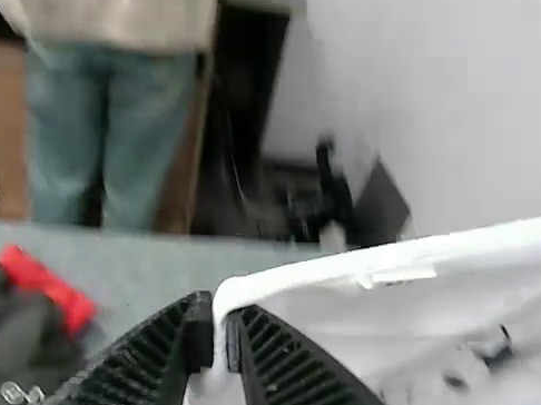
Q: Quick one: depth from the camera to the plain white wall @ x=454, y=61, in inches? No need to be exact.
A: 46
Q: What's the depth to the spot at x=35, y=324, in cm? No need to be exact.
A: 46
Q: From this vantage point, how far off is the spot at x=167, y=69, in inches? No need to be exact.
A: 38
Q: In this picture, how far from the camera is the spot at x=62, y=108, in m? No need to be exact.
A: 0.97
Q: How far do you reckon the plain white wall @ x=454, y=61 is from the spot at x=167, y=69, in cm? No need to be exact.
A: 64
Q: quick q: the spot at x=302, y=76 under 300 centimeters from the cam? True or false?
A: True
